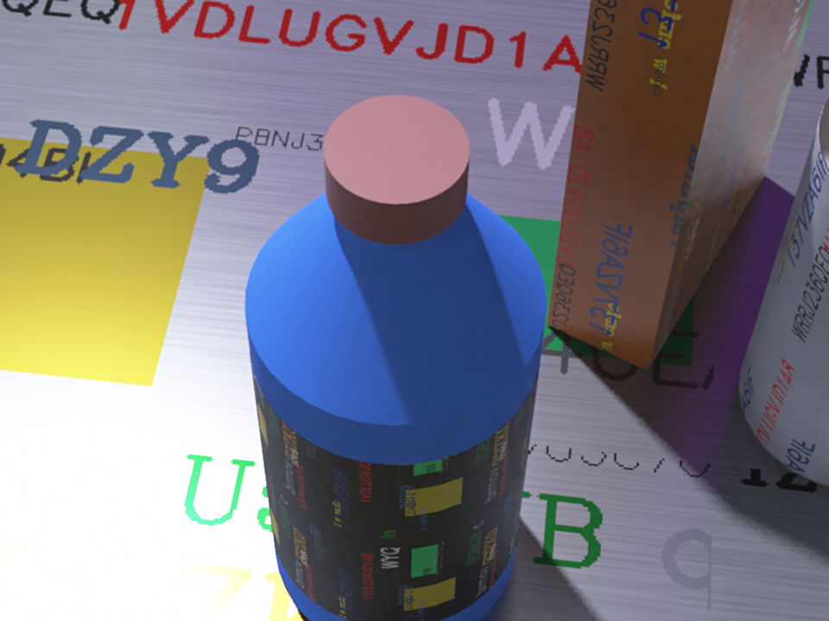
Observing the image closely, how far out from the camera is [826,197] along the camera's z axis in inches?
15.63

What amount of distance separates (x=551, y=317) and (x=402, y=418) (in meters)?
0.165

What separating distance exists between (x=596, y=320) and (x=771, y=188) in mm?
95

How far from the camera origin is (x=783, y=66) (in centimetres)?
48.3

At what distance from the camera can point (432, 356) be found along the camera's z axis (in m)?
0.344

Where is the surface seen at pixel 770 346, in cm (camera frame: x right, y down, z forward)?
(10.1, 1.0, 45.2)

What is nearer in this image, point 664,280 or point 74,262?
point 664,280

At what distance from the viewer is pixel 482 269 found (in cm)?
34.6

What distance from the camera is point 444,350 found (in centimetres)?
34.4

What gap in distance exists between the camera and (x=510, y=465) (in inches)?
15.34

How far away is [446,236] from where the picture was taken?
1.107 feet

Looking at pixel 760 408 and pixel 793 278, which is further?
pixel 760 408

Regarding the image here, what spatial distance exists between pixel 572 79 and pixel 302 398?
0.846ft

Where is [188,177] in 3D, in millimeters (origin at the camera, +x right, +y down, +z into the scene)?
(-77, -45, 544)

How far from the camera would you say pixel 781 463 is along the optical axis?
47.5 centimetres

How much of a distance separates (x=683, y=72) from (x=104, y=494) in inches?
8.18

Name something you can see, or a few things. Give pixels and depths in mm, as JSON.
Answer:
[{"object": "bottle", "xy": [395, 376], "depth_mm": 344}]

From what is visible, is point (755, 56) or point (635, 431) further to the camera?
point (635, 431)
